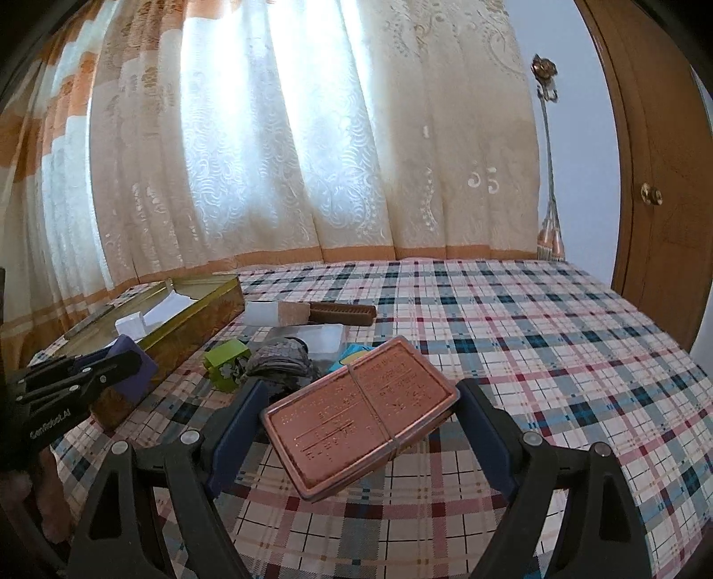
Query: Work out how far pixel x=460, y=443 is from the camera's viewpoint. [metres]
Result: It's roughly 0.155 metres from the lens.
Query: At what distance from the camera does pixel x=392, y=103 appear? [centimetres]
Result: The depth is 38.9 centimetres.
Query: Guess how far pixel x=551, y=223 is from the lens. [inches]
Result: The depth is 18.9 inches.
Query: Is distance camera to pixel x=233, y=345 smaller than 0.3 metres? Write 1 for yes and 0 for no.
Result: 1
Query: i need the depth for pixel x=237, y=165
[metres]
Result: 0.502 metres.
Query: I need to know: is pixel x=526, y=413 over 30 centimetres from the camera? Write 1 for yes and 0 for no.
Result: 0
